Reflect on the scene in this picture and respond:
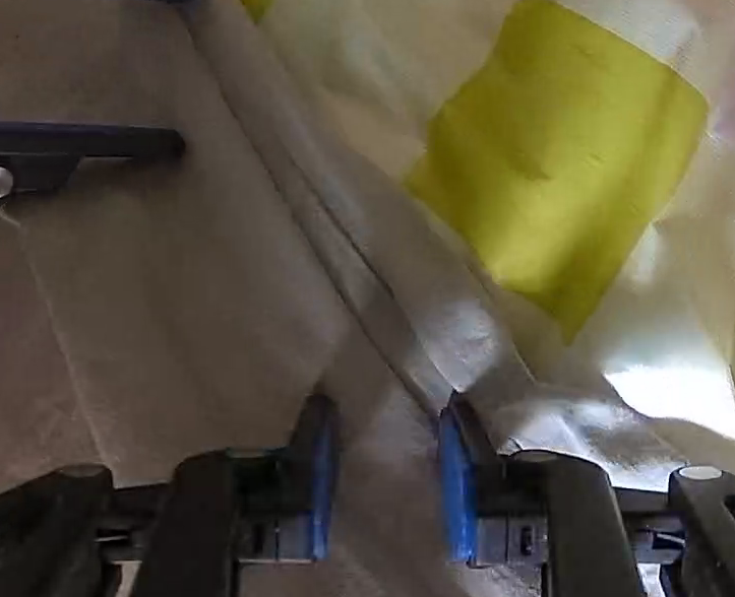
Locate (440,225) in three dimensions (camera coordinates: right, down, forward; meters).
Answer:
(0.015, -0.015, 0.151)

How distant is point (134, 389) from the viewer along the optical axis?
162 mm

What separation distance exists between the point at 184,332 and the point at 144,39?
81mm

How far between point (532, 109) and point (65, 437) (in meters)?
0.13

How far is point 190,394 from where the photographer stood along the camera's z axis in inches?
6.29

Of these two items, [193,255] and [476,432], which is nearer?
[476,432]

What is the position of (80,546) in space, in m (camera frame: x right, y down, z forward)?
(-0.032, 0.028, 0.077)

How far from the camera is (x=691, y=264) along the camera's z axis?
0.13 metres

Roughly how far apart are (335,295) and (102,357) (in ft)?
0.19

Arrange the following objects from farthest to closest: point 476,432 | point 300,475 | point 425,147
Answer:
point 425,147 → point 476,432 → point 300,475

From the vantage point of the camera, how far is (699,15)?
128 mm

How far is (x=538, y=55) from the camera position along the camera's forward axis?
142 mm

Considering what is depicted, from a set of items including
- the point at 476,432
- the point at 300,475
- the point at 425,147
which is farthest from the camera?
the point at 425,147

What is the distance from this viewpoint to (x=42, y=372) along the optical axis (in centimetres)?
18.1

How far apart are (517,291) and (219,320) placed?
63 mm

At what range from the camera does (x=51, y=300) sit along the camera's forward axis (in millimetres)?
170

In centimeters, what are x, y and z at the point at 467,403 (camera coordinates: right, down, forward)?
(1.8, 2.0, 14.0)

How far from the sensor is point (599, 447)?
141mm

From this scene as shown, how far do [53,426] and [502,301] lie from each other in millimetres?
114

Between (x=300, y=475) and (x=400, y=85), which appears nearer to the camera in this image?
(x=300, y=475)

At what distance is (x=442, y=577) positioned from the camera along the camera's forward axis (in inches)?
5.55

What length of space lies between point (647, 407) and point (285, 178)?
0.294ft
